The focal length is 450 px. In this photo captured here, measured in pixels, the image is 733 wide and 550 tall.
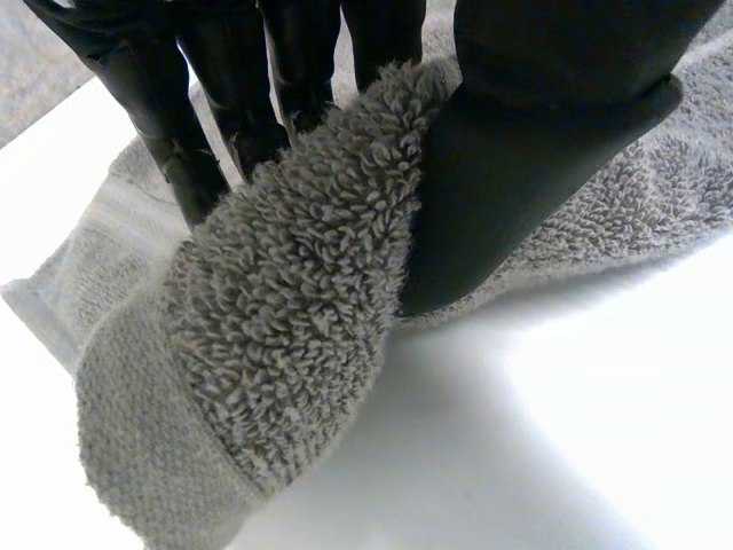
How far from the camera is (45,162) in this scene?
0.462m

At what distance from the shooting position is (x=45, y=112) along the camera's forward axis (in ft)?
1.688

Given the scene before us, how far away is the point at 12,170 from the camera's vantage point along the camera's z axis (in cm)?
47.3

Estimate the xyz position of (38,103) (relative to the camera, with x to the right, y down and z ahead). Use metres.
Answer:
(-0.375, -0.200, 0.507)

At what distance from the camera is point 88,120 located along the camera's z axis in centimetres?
48.0

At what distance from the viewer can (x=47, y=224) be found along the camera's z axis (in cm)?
39.9

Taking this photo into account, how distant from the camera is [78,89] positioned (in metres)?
0.522

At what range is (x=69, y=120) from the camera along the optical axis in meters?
0.491

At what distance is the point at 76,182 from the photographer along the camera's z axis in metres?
0.426

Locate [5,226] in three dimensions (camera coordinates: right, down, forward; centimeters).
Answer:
(-33.8, -4.9, 41.5)

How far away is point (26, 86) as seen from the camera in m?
0.495

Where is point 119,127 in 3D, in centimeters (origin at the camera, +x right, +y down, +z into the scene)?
(-25.5, -15.5, 45.8)
